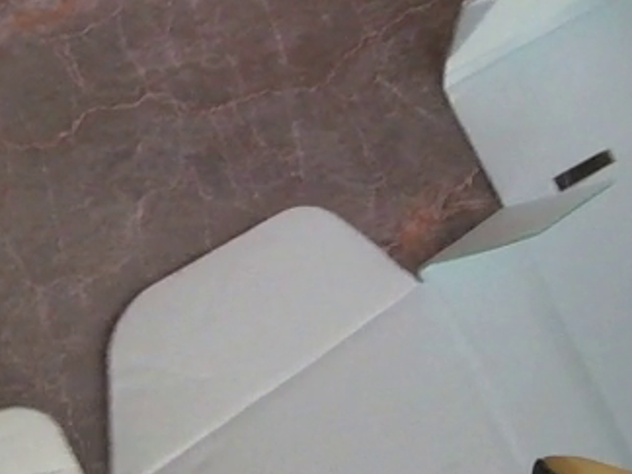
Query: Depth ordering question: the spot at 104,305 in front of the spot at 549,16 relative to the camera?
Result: yep
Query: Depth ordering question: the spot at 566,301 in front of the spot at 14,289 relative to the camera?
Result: nope
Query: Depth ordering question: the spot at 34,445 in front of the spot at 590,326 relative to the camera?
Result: yep
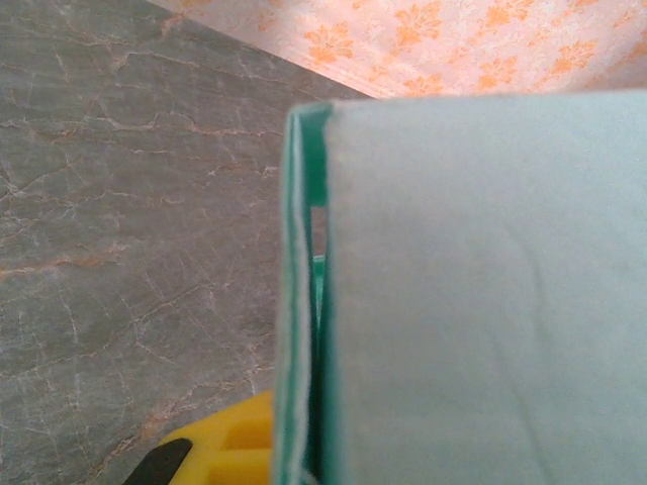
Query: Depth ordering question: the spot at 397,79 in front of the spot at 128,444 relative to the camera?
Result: nope
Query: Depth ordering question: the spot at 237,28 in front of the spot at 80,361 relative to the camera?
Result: nope
